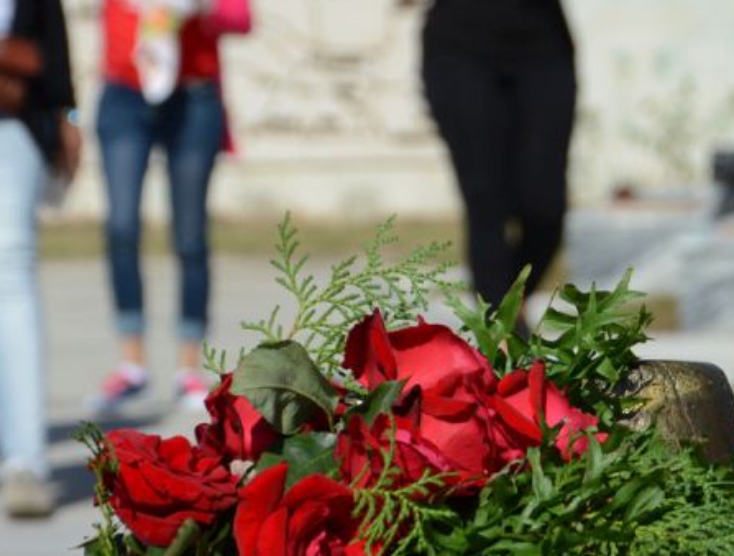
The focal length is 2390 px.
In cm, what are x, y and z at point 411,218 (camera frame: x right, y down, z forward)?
(34, -45, 1824)

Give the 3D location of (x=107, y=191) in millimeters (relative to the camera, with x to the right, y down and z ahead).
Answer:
(-903, -303, 8341)

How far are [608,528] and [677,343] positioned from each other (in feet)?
25.3

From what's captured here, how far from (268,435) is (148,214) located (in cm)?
1642

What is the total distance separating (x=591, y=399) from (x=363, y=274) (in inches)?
11.1

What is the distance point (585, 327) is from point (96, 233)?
1538 centimetres

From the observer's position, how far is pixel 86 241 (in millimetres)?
17096

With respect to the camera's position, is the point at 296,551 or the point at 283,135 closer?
the point at 296,551

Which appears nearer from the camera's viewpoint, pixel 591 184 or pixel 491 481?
pixel 491 481

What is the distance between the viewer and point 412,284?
2639mm

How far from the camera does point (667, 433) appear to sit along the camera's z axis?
2.58 m

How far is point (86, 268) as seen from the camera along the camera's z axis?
1531 centimetres

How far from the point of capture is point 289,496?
231 cm

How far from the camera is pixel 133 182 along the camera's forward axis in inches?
324

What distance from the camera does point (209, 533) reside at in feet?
7.90

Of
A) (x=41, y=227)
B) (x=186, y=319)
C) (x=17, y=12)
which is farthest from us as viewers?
(x=41, y=227)

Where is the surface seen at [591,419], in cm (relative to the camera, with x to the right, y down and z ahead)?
(24, 15, 252)

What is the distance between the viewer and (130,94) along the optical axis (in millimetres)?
8170

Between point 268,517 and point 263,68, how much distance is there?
16199 mm

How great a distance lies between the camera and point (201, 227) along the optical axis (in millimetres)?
8170

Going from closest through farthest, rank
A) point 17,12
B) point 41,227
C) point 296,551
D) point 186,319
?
point 296,551
point 17,12
point 186,319
point 41,227

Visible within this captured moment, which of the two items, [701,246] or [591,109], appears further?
[591,109]

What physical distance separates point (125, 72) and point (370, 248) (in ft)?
18.4
